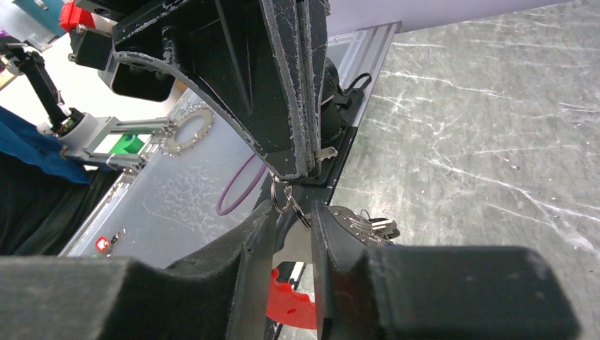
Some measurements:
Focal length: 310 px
- fingertips to the red clip at 76,15 along approach axis (cm): 10.5
